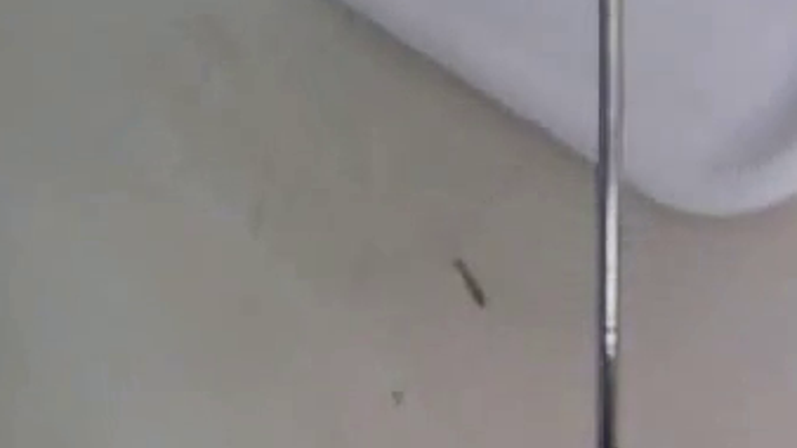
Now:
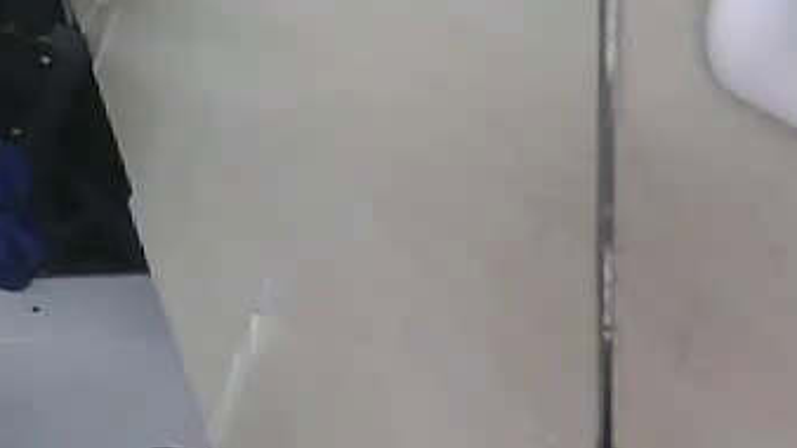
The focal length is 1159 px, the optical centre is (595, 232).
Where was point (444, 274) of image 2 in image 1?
[43, 148]
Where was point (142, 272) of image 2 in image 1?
out of view
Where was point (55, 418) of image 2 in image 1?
out of view
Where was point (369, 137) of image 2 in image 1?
out of view
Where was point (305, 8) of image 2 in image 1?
out of view
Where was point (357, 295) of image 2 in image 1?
out of view
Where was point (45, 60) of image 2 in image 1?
out of view
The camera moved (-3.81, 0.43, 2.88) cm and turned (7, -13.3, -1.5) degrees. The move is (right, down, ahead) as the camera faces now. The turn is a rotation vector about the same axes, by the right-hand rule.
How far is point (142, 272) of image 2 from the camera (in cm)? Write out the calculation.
Same point in image 1: out of view, so can't triangulate
Estimated depth ≈ 124.0 cm
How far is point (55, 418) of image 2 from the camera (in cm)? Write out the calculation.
Same point in image 1: out of view, so can't triangulate
Estimated depth ≈ 119.2 cm
